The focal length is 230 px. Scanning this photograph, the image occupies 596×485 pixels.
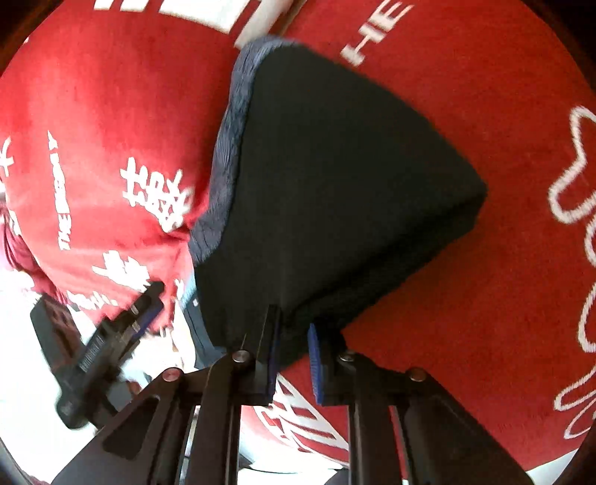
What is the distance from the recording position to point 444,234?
0.326ft

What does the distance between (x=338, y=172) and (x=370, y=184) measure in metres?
0.019

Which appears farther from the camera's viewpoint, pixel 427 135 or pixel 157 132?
pixel 157 132

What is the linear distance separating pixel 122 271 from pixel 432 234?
643 mm

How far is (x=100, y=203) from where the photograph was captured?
31.8 centimetres

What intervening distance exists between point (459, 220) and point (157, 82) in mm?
288

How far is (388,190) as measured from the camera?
106 millimetres

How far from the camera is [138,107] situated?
0.586 feet

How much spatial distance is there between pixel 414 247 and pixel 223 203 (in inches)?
5.67

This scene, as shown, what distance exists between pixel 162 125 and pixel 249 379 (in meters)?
0.273

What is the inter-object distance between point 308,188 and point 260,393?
0.354ft

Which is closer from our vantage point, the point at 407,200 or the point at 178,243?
the point at 407,200

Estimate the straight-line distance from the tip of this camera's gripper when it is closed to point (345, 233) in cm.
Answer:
5.5

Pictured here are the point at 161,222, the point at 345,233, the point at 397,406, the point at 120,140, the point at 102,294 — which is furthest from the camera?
the point at 102,294

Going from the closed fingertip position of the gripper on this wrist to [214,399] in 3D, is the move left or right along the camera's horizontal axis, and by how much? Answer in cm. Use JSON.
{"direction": "left", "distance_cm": 2.5}

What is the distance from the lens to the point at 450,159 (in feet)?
0.272

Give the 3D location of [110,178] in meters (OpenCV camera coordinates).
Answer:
(-0.299, -0.121, 0.268)

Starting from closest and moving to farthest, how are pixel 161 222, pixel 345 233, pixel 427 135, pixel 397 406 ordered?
pixel 397 406 < pixel 427 135 < pixel 345 233 < pixel 161 222

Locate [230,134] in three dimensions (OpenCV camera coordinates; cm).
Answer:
(-4.8, -9.0, 15.3)

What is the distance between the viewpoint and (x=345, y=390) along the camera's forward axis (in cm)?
6.7

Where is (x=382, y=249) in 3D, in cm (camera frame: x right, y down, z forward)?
(4.7, -0.2, 11.7)

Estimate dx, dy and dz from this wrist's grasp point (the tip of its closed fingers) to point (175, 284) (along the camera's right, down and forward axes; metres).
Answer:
(-0.368, 0.061, 0.508)

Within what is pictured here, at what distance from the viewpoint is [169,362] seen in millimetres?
934

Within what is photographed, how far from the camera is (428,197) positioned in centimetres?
9.4

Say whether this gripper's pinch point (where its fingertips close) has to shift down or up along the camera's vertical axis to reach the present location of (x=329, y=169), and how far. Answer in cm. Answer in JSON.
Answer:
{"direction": "up", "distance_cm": 8.3}

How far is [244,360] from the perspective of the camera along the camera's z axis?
0.078 meters

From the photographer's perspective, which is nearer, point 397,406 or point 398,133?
point 397,406
